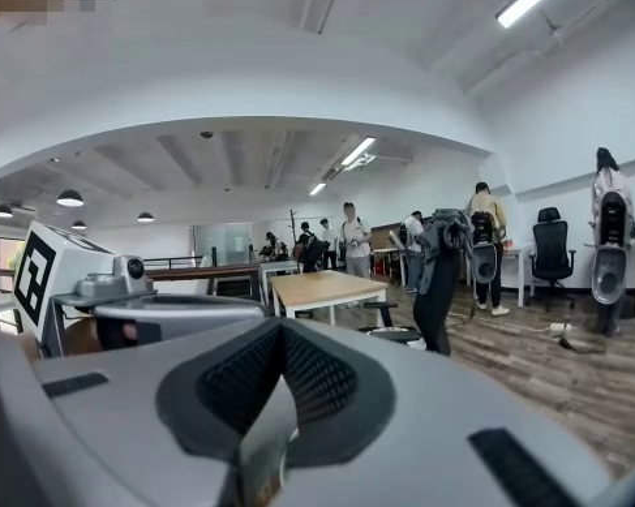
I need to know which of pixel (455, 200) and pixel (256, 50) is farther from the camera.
pixel (455, 200)
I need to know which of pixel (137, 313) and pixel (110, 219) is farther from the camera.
pixel (110, 219)
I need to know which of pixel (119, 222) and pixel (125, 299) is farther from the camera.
pixel (119, 222)
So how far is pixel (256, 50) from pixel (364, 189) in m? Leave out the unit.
4.53
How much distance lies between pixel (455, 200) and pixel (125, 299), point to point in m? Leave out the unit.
3.94
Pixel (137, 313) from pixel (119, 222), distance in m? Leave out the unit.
6.96
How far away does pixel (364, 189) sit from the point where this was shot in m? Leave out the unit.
5.29
